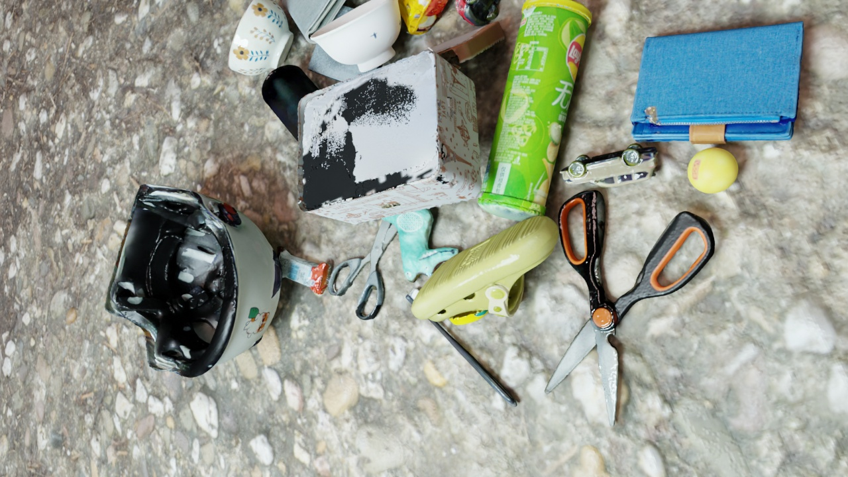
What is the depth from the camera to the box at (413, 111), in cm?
63.8
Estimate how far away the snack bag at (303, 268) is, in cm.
81.0
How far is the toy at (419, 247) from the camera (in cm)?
70.6
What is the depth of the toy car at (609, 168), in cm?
58.6
